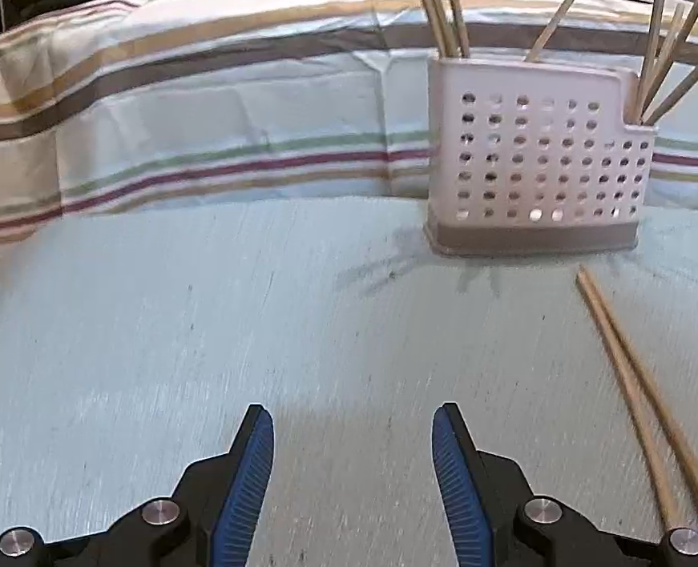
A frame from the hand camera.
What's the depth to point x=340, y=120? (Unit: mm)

Estimated at 539 millimetres.

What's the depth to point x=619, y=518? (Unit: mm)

Estimated at 167 millimetres.

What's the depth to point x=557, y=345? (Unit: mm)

Estimated at 270 millimetres.

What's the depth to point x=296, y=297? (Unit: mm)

Estimated at 327 millimetres.

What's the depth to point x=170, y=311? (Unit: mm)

Estimated at 319 millimetres.

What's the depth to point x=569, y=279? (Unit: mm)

Estimated at 333 millimetres.

